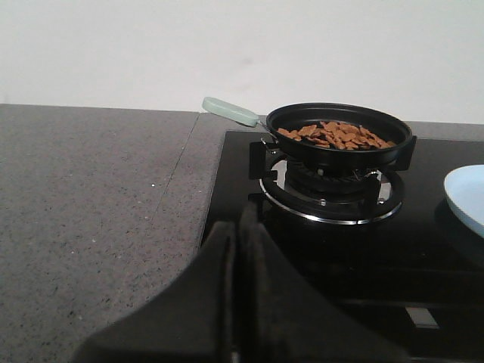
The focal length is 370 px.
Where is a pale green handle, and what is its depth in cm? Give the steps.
Location: (231, 111)
Endpoints: (202, 101), (258, 122)
Size in the image = √((258 − 202)² + (122 − 101)²) = 60 px
Physical size ≈ 6.5 cm
Distance = focal length × physical size / size in the image = 370 × 6.5 / 60 = 40.1 cm
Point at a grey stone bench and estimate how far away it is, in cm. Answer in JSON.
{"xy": [91, 212], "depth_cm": 42.2}
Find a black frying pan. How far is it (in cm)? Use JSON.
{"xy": [340, 140], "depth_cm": 43.1}
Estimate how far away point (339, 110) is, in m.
0.51
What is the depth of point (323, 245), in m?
0.38
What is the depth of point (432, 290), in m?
0.33
